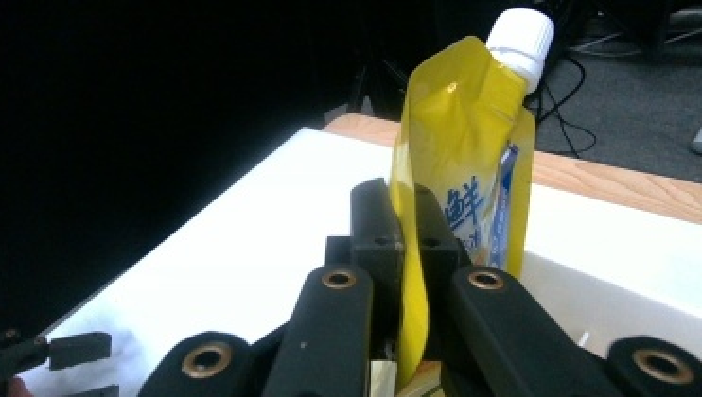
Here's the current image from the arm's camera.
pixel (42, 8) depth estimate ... 795 millimetres.
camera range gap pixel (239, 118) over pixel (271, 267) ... 806 millimetres.
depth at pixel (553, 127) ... 1597 millimetres.
